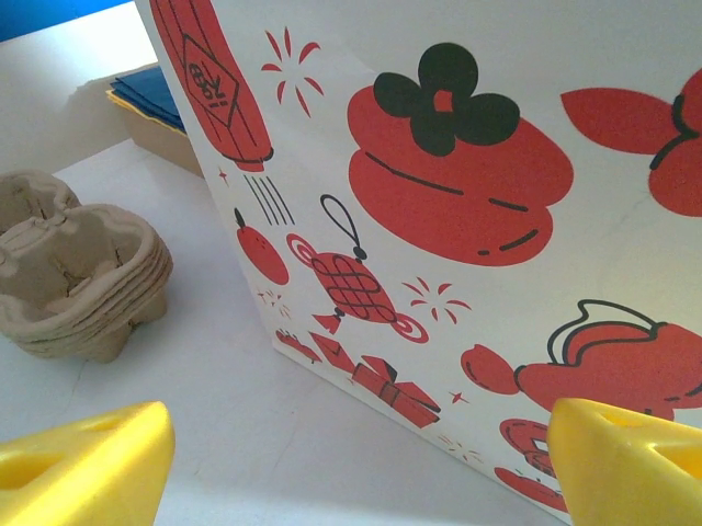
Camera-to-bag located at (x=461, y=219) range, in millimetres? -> 122 millimeters
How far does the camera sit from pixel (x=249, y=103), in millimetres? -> 145 millimeters
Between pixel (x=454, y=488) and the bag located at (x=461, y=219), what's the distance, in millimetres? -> 166 millimeters
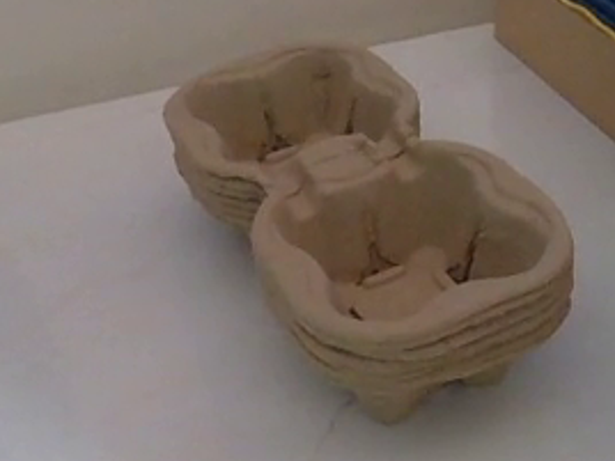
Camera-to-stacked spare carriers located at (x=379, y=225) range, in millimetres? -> 375 millimeters
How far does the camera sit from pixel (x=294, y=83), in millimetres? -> 455 millimeters
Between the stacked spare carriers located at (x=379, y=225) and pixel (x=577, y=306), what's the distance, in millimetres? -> 93 millimeters
